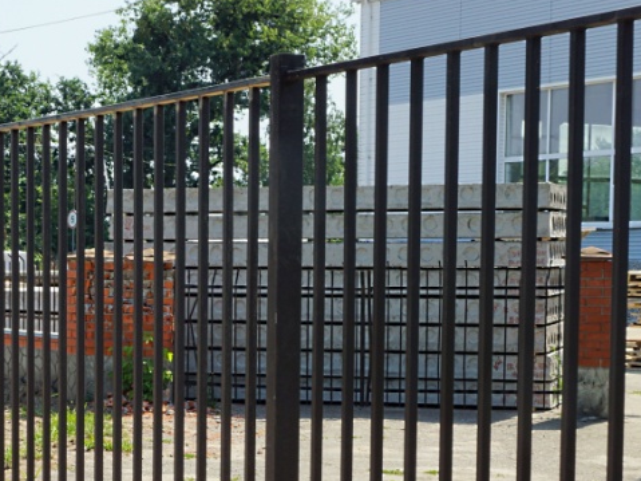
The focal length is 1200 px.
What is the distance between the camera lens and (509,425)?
31.1ft

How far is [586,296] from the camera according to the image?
9603mm

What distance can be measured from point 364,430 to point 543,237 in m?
2.02

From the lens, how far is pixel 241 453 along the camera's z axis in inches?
332

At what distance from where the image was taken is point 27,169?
434cm

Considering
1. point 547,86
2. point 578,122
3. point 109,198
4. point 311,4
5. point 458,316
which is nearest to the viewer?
point 578,122

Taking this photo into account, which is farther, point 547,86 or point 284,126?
point 547,86

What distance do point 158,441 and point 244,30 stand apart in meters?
36.2

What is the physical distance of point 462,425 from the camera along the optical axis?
30.7 ft

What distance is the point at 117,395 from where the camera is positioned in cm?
378

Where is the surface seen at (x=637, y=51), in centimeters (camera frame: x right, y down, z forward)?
(486, -290, 1885)

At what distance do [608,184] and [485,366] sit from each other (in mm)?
18076

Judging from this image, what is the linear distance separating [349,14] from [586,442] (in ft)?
122

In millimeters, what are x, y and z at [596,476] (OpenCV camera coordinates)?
(1702, 1458, 7568)

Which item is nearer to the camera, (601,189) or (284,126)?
(284,126)

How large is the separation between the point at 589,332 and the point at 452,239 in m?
7.05

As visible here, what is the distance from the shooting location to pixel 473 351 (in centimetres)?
1008

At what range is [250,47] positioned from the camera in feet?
128

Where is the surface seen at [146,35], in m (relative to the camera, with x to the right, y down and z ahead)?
(-5.53, -6.52, 37.93)

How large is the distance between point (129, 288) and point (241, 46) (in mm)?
29734

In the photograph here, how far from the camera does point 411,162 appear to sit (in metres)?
2.89

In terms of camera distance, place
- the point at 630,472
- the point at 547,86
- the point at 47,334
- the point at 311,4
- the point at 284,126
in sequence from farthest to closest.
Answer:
1. the point at 311,4
2. the point at 547,86
3. the point at 630,472
4. the point at 47,334
5. the point at 284,126

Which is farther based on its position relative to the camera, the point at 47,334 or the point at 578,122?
the point at 47,334
